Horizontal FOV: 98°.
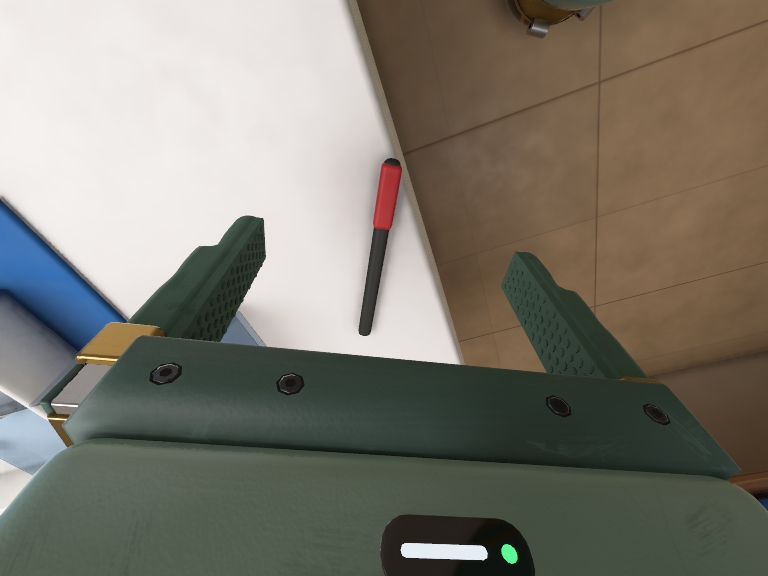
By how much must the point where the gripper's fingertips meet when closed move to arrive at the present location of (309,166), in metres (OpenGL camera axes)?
(-0.046, 0.055, -0.041)

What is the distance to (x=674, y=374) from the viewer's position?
138.1 centimetres

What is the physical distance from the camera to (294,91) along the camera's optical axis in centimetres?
17.2

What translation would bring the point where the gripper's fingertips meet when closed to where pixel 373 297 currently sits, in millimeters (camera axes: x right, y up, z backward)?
(-11, -22, -86)

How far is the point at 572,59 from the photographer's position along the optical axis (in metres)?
0.767

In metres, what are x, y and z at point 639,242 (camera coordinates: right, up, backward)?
(0.798, 0.142, -1.043)

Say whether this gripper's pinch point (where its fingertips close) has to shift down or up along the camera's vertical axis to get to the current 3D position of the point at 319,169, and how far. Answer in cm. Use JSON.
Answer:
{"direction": "up", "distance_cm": 5.4}

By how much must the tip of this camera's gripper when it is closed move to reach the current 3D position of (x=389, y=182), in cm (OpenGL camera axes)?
(0.0, 4.5, -3.9)

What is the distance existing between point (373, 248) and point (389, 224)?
0.066 ft

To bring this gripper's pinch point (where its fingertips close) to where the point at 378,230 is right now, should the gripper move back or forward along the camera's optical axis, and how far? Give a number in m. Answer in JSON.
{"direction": "forward", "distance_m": 0.057}

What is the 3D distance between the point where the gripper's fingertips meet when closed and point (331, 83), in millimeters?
95

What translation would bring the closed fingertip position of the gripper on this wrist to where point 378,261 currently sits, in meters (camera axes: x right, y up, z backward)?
(-0.007, 0.002, -0.069)

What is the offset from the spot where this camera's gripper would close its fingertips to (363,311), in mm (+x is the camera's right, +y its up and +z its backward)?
(-18, -33, -94)

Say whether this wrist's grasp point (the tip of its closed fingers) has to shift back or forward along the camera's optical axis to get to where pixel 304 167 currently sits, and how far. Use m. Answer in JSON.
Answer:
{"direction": "forward", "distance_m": 0.042}

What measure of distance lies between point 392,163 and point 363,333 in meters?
0.128

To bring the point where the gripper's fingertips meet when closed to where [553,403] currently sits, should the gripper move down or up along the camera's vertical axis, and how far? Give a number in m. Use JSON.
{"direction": "down", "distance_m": 0.037}

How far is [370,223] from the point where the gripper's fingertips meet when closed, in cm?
6.9

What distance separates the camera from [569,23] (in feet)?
2.393

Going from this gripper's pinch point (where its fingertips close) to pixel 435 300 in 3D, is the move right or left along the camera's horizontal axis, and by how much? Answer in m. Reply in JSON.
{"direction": "right", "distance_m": 0.036}
